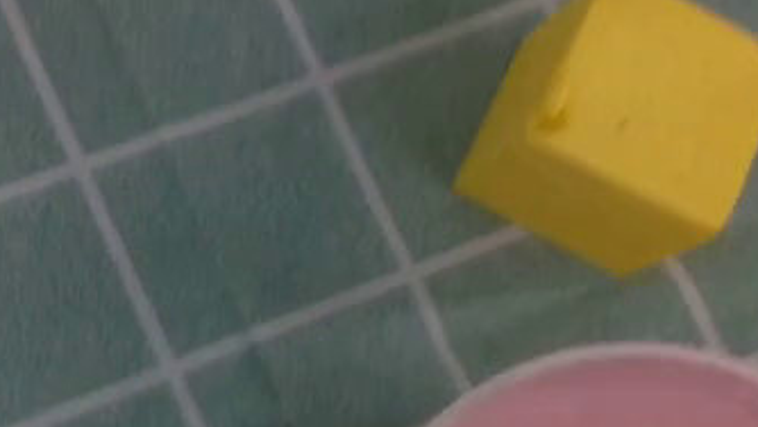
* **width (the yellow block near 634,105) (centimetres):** 4.9
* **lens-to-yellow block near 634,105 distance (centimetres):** 23.5
